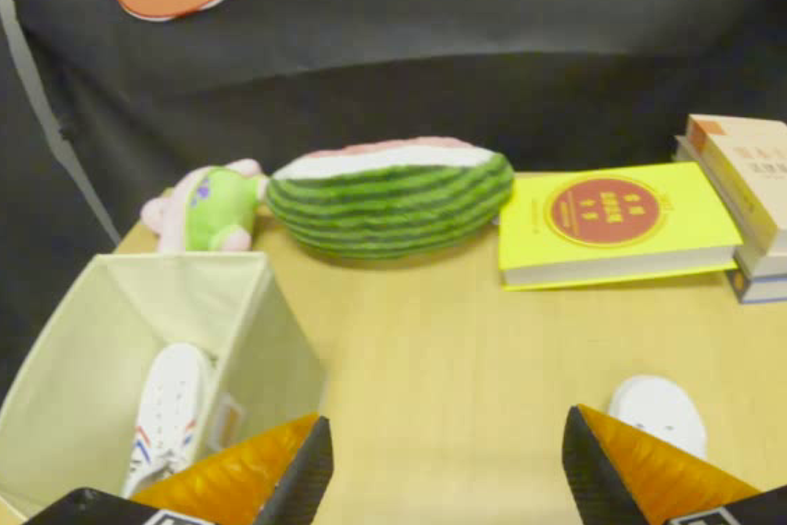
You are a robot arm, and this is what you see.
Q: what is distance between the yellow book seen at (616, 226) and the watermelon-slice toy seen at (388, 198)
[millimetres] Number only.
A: 252
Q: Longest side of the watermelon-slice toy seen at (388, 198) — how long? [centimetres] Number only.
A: 28.1
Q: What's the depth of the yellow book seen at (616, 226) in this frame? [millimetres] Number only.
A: 478
